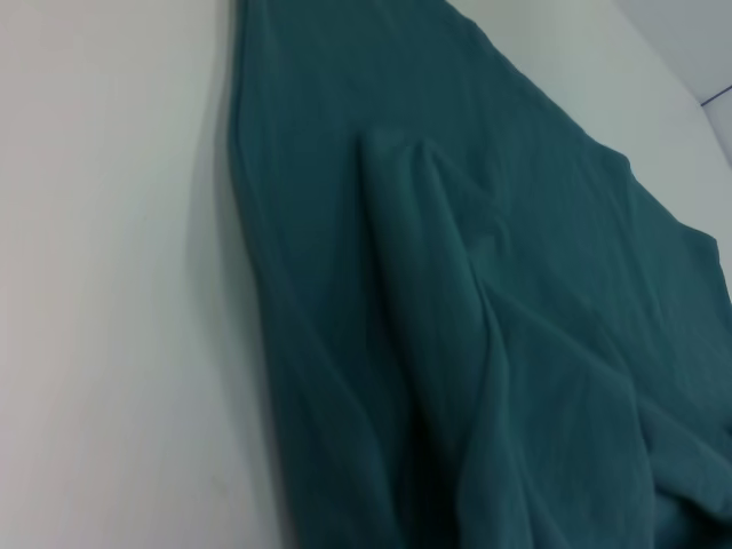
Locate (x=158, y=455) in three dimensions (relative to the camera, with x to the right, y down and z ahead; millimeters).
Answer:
(-49, 43, 170)

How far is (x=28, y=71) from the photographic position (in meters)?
0.194

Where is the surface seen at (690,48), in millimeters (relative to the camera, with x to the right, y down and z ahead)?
(475, -333, 1012)

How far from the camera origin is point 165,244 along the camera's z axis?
20.0 cm

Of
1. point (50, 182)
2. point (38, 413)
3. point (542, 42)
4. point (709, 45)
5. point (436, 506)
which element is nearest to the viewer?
point (38, 413)

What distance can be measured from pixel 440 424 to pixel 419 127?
0.171 meters

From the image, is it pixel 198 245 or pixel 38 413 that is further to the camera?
pixel 198 245

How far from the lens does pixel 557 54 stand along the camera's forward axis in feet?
2.020

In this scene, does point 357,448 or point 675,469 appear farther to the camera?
point 675,469

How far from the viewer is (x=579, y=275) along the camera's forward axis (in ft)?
1.348

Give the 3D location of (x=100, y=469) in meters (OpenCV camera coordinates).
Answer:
(-0.058, 0.043, 0.158)

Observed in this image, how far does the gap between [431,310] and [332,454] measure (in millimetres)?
68

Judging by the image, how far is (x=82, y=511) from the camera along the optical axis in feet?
0.498

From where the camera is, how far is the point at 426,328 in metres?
0.242

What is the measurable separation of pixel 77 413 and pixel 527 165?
13.37 inches

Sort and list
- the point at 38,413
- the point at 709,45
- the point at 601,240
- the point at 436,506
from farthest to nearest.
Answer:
the point at 709,45 > the point at 601,240 > the point at 436,506 > the point at 38,413

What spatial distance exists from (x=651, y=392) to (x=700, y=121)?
2.454 ft

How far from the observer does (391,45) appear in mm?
372

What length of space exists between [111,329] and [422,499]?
111mm

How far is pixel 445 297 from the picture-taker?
245 mm

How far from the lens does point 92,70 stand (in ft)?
0.693

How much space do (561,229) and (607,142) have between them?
0.215m

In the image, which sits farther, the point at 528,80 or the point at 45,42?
the point at 528,80
